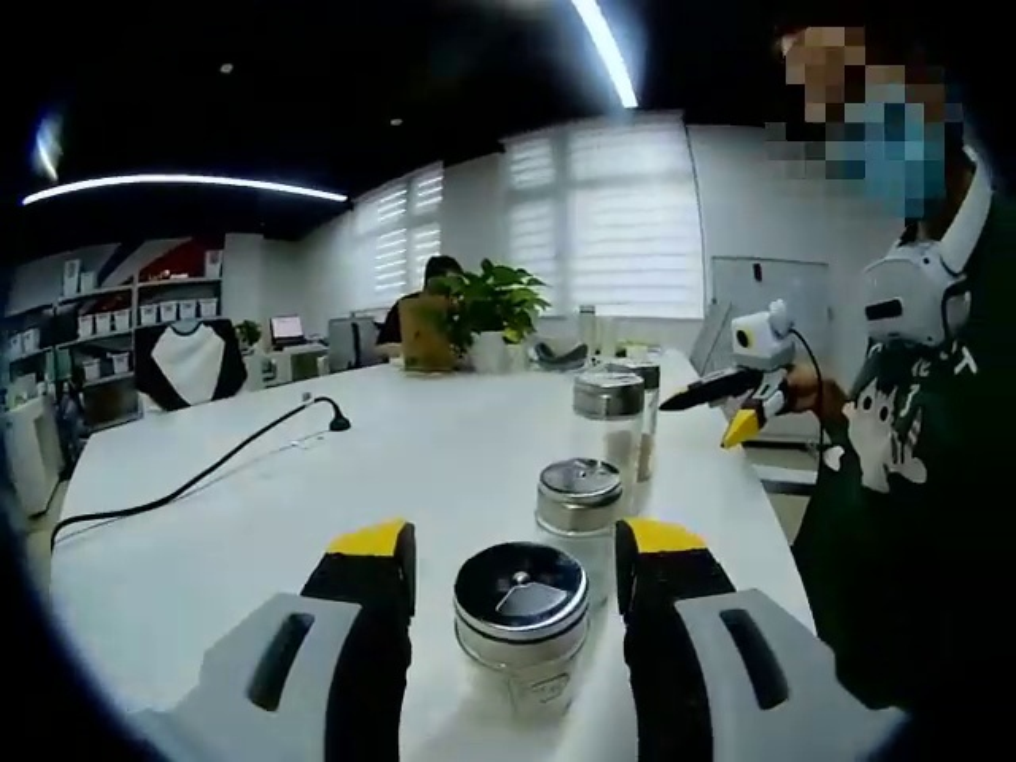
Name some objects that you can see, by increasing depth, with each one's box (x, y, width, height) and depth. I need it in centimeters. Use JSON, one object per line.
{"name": "green potted plant", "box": [429, 259, 120, 114], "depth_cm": 101.0}
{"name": "brown cardboard box", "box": [398, 294, 59, 77], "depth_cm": 103.8}
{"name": "green potted plant", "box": [235, 319, 27, 35], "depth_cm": 227.2}
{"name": "white window blind", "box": [508, 117, 197, 202], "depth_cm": 230.2}
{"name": "black computer monitor", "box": [270, 316, 36, 32], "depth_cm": 261.9}
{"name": "white window blind", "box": [354, 167, 89, 143], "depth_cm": 329.8}

